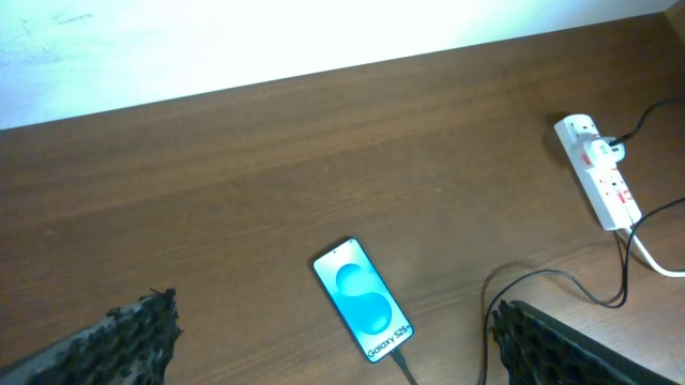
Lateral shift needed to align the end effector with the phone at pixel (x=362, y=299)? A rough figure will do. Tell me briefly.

Something like 26 millimeters right.

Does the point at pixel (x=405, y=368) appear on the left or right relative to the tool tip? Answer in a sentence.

The answer is right.

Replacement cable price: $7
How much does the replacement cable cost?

$7

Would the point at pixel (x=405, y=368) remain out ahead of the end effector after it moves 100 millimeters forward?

Yes

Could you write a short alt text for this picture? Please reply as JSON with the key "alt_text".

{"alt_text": "A phone with a lit screen and a white power strip on a brown wooden surface, with dark gripper fingers at the bottom edge"}

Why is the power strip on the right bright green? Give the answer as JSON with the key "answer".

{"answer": "The power strip isn't green; it is white."}

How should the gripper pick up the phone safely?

Gently by its sides, minding the cable

